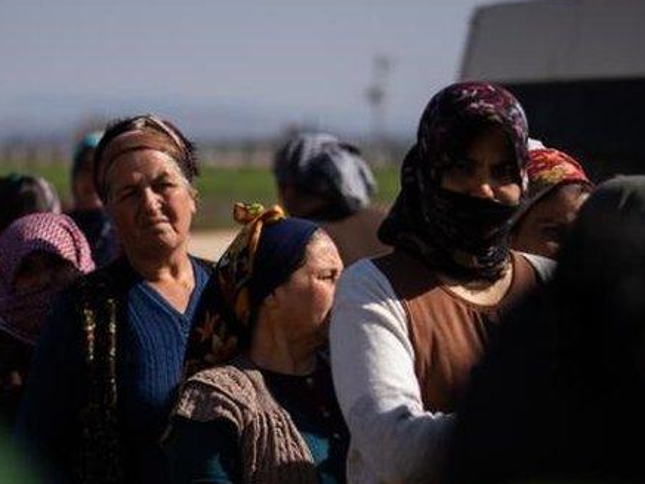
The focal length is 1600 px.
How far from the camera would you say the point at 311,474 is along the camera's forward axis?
11.3 feet

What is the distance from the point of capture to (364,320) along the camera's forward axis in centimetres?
308

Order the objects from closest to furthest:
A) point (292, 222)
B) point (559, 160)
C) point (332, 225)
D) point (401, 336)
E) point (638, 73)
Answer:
1. point (401, 336)
2. point (292, 222)
3. point (559, 160)
4. point (332, 225)
5. point (638, 73)

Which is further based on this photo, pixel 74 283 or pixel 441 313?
pixel 74 283

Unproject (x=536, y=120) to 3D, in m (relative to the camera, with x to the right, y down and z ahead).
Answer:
(1.18, -0.67, 9.02)

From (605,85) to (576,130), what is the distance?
0.28m

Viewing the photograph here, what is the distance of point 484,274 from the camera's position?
3269 mm

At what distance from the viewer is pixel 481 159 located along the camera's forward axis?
11.0ft

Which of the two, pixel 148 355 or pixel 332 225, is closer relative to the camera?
pixel 148 355

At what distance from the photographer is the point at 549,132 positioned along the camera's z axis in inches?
347

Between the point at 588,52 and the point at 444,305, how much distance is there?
19.7ft

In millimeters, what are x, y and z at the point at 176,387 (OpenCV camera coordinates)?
(-364, 363, 3997)

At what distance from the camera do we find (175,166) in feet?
14.5

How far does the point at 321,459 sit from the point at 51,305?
46.9 inches

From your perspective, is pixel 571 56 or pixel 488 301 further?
pixel 571 56

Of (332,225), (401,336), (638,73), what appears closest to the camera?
(401,336)

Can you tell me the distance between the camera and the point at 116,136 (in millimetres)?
4448

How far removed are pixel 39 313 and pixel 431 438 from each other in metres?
2.00

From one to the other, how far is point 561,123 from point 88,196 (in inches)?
116

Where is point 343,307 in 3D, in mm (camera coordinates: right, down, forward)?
(42, 127, 3130)

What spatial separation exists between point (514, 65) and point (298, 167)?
11.5 ft

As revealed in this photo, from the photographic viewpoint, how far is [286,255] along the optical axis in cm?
358

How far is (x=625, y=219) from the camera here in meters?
1.56
